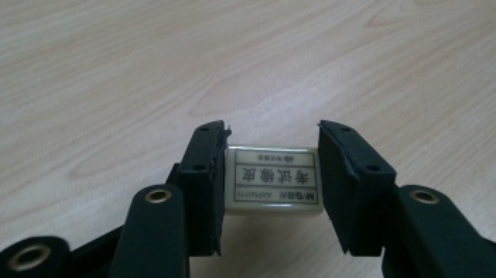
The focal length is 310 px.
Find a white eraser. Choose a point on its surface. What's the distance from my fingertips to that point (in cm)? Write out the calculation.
Where the fingertips would meet: pixel (267, 148), depth ≈ 11.4 cm
White eraser: pixel (272, 174), depth ≈ 10.1 cm
Ahead = object depth - fingertip depth = 10.1 - 11.4 = -1.3 cm
Right of the fingertips ≈ 0.0 cm
Down from the fingertips ≈ 0.7 cm
Total distance = √(ahead² + right² + down²) = √((-1.3)² + 0.0² + 0.7²) = 1.5 cm
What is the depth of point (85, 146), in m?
0.14
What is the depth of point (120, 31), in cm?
18.0
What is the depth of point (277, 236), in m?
0.13
